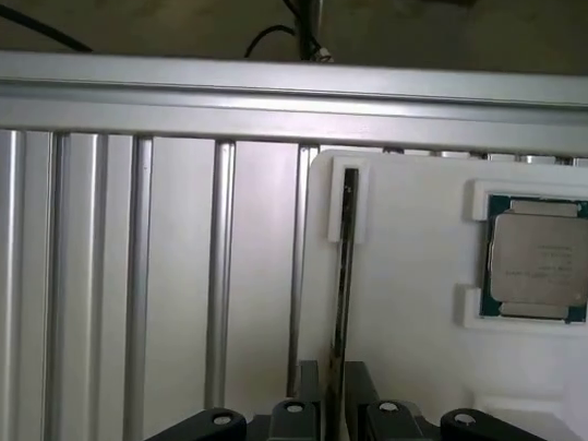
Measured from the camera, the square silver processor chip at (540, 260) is 0.177 m away.
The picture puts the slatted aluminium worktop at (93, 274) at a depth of 0.209 m.
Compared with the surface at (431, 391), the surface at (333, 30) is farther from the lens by 0.830 m.
